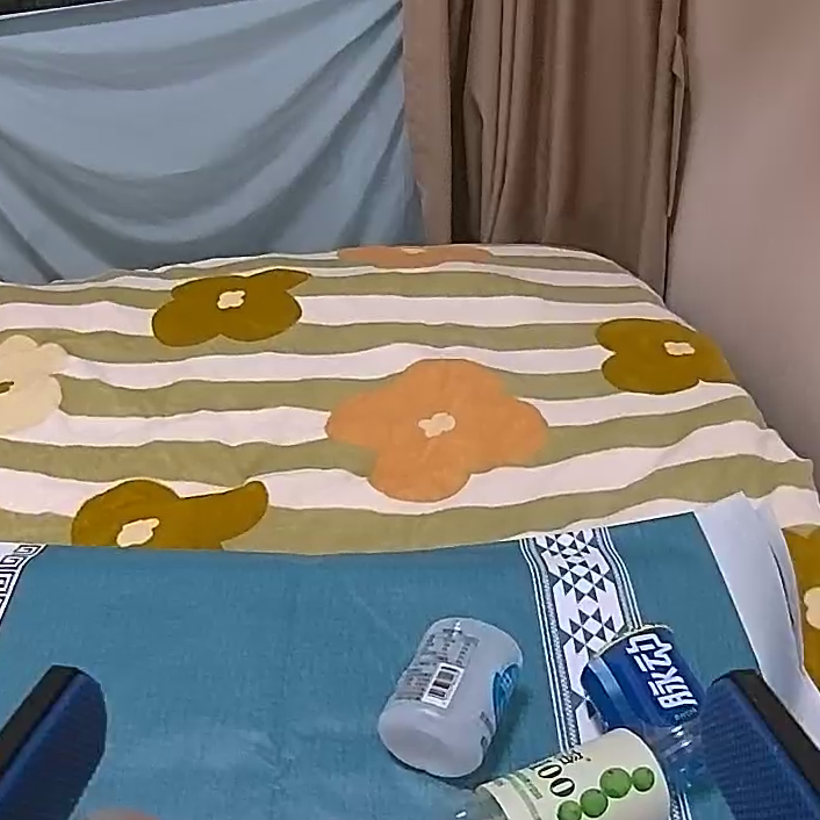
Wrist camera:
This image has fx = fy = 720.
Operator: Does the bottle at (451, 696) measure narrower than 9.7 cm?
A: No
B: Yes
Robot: B
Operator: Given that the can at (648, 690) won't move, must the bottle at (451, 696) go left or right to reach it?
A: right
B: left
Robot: A
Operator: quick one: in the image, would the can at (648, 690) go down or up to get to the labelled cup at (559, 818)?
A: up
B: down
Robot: B
